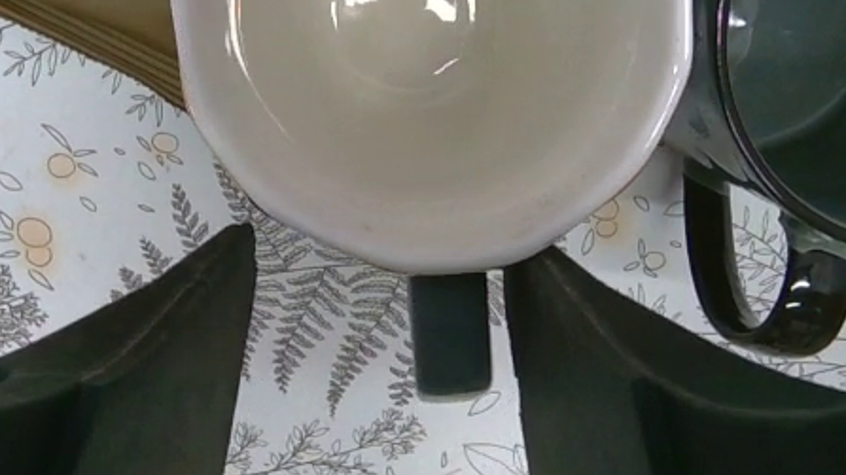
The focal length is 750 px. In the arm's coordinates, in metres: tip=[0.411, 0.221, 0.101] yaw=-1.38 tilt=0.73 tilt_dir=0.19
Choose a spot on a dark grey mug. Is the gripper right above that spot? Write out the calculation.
Dark grey mug: pixel (835, 99)
Where the gripper would land: (378, 240)
Gap right in the image ≈ 0.136 m
Gap up in the image ≈ 0.023 m
Image right, in the arm's axes = (cos(yaw), sin(yaw)) = (cos(-1.38), sin(-1.38)) = (0.190, -0.982)
Image up, in the arm's axes = (-sin(yaw), cos(yaw)) = (0.982, 0.190)
Move = gap right × image right + gap up × image up = 0.136 × (0.190, -0.982) + 0.023 × (0.982, 0.190) = (0.048, -0.129) m
Target = tip + move = (0.411, 0.221) + (0.048, -0.129) = (0.459, 0.092) m
Length of the move = √(0.048² + (-0.129)²) = 0.138 m
Lined up (within 0.02 m)? 0.138 ≥ 0.02, so no
